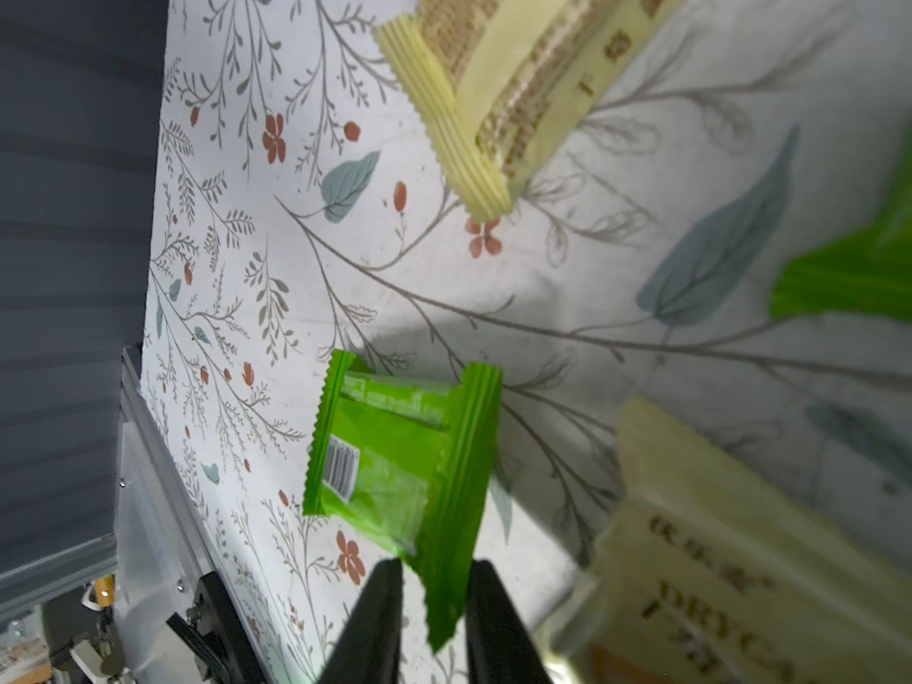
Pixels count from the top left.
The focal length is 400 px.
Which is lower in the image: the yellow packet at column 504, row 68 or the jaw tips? the jaw tips
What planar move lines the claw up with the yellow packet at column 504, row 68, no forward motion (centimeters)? 1.3 centimeters to the right, 9.9 centimeters up
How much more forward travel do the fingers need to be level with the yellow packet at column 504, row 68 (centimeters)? 3.2 centimeters
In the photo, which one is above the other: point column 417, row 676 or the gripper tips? the gripper tips
